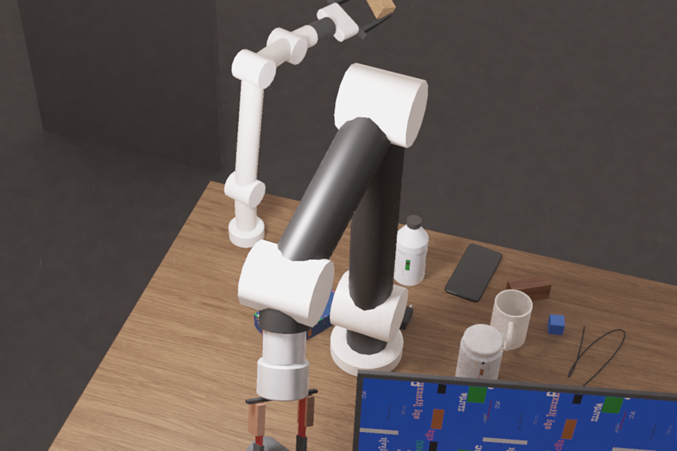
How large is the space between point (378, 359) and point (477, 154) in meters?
1.777

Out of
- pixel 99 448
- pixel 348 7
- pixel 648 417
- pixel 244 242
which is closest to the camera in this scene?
pixel 648 417

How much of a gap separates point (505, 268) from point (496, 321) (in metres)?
0.223

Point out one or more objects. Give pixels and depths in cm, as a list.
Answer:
- jar [480, 353]: 195.2 cm
- mug [511, 317]: 206.4 cm

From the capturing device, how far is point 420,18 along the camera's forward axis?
4332 millimetres

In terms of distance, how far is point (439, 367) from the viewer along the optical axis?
209.0 cm

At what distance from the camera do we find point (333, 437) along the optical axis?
196.3 cm

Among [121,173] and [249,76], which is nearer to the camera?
[249,76]

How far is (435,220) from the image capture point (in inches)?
136.26

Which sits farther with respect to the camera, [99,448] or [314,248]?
[99,448]

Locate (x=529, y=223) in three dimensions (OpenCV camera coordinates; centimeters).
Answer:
(61.4, -0.8, 346.6)

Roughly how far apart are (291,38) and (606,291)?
33.01 inches

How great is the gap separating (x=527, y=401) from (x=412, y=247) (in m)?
0.700

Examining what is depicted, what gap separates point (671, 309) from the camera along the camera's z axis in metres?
2.220

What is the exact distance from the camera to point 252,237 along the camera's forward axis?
90.36 inches

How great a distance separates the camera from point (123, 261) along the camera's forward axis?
328.8 centimetres

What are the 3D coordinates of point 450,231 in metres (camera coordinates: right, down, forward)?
(0.358, 0.019, 3.427)

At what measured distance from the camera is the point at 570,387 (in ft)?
4.893
